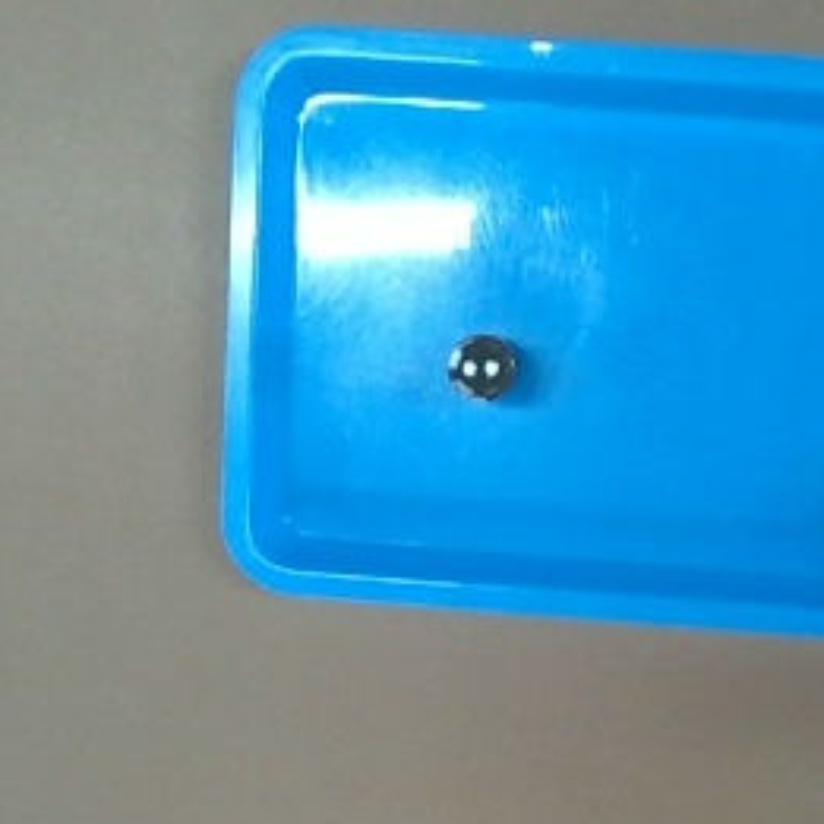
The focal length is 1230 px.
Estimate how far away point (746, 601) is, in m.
0.588
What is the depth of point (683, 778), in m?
0.629
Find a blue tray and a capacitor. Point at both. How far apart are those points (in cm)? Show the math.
Blue tray: at (711, 219), depth ≈ 58.7 cm
Capacitor: at (487, 370), depth ≈ 55.0 cm
Difference across the image ≈ 13.0 cm
Depth difference = 58.7 − 55.0 = 3.7 cm
Distance = √(difference across the image² + depth difference²) = √(13.0² + 3.7²) = 13.5 cm
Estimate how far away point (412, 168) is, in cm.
58.7
